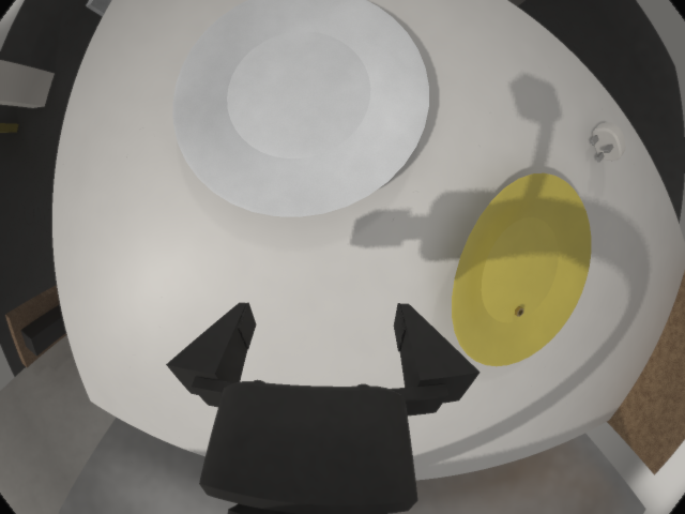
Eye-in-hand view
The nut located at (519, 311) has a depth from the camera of 8.9 in.
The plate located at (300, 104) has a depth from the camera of 6.4 in.
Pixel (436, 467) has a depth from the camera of 12.3 in.
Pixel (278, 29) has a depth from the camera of 5.5 in.
